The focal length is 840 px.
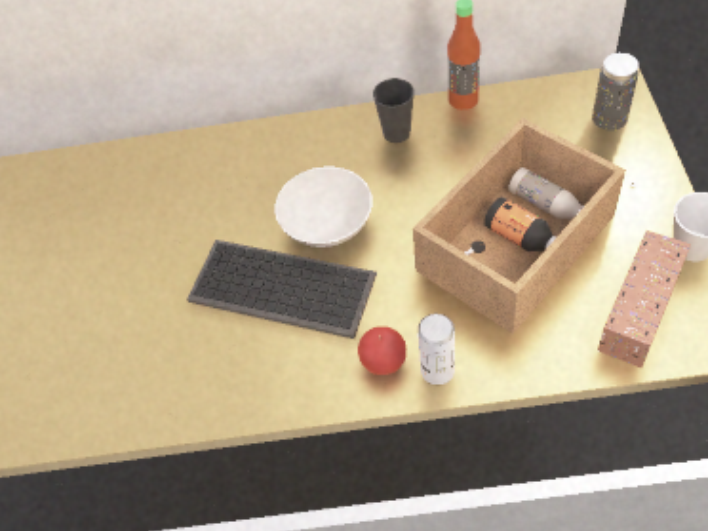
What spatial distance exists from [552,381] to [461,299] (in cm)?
20.0

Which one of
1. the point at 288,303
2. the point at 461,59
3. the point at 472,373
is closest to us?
the point at 472,373

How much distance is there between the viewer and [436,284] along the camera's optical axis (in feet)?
4.638

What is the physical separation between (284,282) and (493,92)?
58.9 cm

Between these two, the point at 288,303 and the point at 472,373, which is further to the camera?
the point at 288,303

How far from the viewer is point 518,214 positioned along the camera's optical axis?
1403 millimetres

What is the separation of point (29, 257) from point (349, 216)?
594mm

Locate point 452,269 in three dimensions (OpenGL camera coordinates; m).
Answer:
(0.156, -0.006, -1.338)

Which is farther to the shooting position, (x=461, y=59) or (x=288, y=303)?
(x=461, y=59)

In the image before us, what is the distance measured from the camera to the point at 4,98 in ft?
5.721

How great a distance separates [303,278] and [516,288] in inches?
14.70

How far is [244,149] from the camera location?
1.637 m

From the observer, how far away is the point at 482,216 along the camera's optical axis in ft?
4.862

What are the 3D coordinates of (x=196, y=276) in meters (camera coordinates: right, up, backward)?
(-0.276, -0.020, -1.473)

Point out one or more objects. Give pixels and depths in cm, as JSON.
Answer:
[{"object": "jar", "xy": [615, 90], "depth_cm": 148.0}, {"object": "cup", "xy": [394, 117], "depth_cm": 153.6}, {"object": "bottle", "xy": [463, 59], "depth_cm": 153.3}, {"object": "bowl", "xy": [324, 206], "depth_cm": 152.9}]

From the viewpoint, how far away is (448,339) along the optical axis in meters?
1.202

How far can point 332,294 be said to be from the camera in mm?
1405

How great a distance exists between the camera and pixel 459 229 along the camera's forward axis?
1.457 metres
